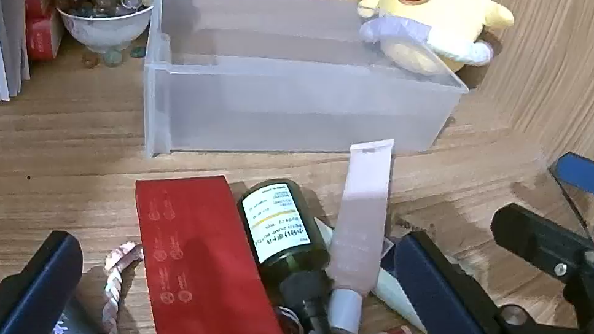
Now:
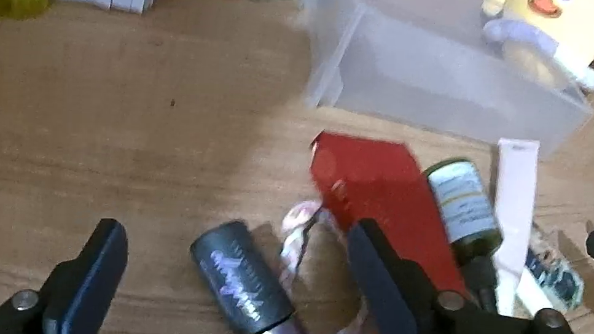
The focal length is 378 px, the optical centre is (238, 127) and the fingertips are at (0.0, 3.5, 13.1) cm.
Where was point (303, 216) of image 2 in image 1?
[116, 257]
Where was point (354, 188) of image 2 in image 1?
[154, 227]
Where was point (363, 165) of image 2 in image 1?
[169, 204]
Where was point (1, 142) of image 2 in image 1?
out of view
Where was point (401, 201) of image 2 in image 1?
[206, 231]
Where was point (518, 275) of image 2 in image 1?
[370, 280]
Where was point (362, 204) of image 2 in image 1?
[160, 240]
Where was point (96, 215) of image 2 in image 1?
out of view
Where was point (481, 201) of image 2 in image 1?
[291, 219]
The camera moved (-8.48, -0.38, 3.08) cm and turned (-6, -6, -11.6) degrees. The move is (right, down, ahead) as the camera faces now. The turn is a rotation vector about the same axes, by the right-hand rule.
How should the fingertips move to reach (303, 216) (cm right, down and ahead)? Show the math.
Same point in image 1: (116, 257)
Lens distortion: too large to triangulate
Depth by eye: about 17.1 cm
Right of the camera = (x - centre x) * depth / focal length = (303 - 238) * 17.1 / 378 = 2.9 cm
Down from the camera = (y - centre y) * depth / focal length = (216 - 127) * 17.1 / 378 = 4.0 cm
From the fingertips = (right, down, depth) - fingertips = (2.9, 4.0, 17.1) - (0.0, 3.5, 13.1) = (2.9, 0.5, 4.0) cm
Between the fingers? no
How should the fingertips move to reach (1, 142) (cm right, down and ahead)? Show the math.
Same point in image 1: out of view, so can't triangulate
Depth by eye: about 17.1 cm
Right of the camera: about -12.5 cm
Down from the camera: about 0.8 cm
From the fingertips = (right, down, depth) - fingertips = (-12.5, 0.8, 17.1) - (0.0, 3.5, 13.1) = (-12.5, -2.7, 4.0) cm
Between the fingers? no
